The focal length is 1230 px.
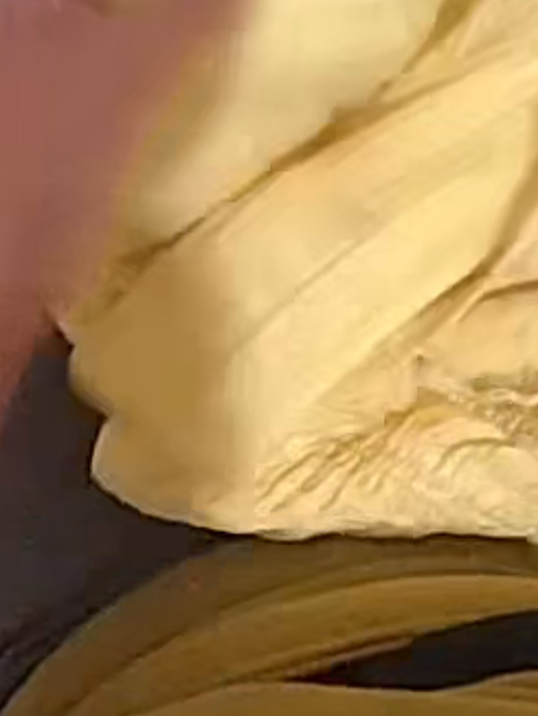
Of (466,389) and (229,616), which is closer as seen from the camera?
(229,616)

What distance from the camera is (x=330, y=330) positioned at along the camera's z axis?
1.153 ft

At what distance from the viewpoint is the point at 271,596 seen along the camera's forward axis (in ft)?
1.21

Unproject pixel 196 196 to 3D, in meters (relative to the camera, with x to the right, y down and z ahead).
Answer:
(-0.021, -0.047, 0.358)

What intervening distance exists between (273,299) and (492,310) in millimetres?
100

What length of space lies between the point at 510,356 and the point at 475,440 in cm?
5.9

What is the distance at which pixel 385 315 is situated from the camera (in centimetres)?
34.9

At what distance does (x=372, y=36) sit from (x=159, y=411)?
0.411 feet

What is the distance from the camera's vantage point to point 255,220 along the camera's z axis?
34.5cm

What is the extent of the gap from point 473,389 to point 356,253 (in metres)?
0.09

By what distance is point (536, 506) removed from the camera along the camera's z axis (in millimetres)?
362

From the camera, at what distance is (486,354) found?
0.41 meters

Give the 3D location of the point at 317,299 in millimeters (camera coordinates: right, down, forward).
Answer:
(14, -17, 349)

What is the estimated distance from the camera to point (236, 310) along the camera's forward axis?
0.35 meters

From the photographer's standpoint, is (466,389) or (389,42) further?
(466,389)

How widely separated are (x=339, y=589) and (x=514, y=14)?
0.567ft

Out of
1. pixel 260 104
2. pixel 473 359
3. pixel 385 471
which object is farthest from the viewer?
pixel 473 359

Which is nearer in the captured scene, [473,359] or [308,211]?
[308,211]

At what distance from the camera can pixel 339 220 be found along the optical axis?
34.3 centimetres

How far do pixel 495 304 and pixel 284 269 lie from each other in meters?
0.10

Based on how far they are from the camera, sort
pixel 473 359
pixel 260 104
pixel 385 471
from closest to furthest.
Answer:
pixel 260 104, pixel 385 471, pixel 473 359

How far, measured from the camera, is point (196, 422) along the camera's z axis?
0.36 meters

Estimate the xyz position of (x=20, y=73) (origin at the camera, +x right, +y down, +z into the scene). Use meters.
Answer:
(-0.055, -0.064, 0.281)
